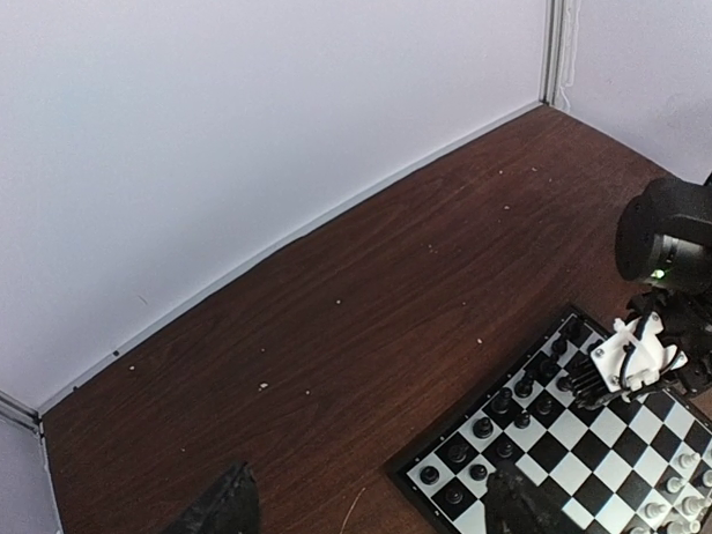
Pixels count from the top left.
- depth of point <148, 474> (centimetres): 37.4
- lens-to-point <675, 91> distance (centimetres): 49.0
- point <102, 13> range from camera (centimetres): 27.9
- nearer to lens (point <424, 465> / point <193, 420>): point <424, 465>
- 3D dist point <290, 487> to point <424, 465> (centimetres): 13.9
